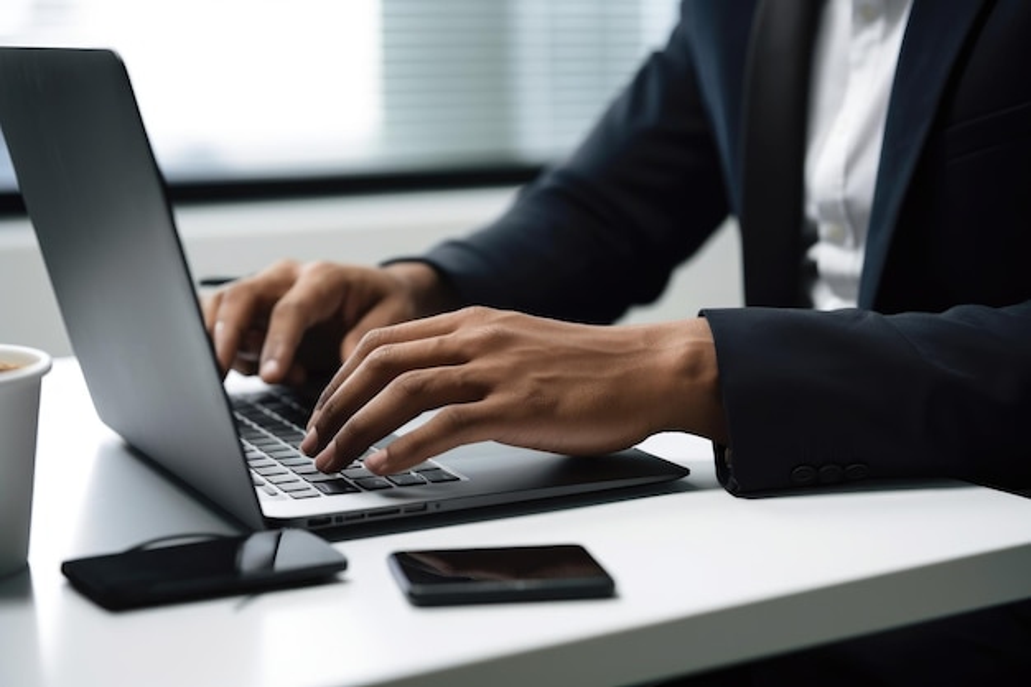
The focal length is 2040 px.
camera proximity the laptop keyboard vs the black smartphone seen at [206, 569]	The black smartphone.
